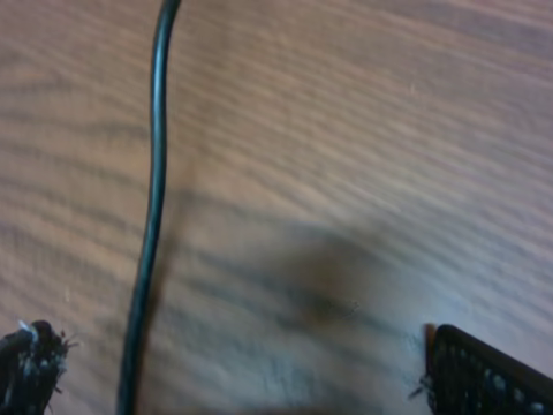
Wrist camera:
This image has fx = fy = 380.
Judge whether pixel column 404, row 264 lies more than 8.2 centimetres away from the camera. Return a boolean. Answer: True
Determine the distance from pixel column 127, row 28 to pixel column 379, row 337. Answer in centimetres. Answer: 15.6
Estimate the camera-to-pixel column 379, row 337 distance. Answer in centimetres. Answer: 10.7
